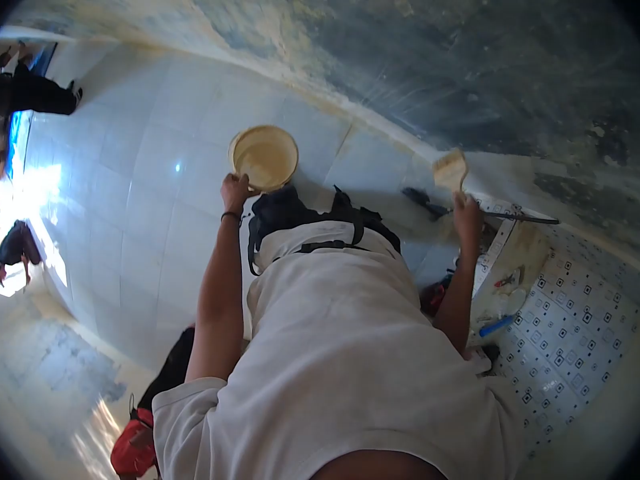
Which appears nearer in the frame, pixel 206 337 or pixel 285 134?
pixel 206 337

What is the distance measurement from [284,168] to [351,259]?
49.8 centimetres

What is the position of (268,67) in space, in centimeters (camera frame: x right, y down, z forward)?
(-24.4, -82.4, 94.8)

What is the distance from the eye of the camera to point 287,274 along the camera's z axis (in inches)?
15.48

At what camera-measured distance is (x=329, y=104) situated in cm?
114.3

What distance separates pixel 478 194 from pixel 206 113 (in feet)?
5.32

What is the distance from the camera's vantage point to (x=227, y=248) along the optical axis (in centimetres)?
45.4

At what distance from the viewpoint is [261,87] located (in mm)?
1113

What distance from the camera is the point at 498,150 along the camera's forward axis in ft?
1.92

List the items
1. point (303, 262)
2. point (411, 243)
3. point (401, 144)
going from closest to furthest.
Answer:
point (303, 262) → point (401, 144) → point (411, 243)

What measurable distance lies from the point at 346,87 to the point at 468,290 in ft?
2.75

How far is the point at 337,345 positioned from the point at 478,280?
3.595 feet

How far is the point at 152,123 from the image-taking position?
44.06 inches

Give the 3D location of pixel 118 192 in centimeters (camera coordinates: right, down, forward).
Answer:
(-137.2, -32.3, 123.9)

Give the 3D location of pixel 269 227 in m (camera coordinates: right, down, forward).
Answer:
(-0.116, -0.029, 0.559)

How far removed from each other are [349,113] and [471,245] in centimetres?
103.6

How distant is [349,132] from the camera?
1229mm

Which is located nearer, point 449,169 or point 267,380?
point 267,380

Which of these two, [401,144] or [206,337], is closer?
[206,337]

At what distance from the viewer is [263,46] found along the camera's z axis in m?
0.70

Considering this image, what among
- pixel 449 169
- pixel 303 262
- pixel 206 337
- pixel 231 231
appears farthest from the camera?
pixel 449 169

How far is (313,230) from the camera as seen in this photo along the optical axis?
19.19 inches

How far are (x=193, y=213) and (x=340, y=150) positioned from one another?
951 mm
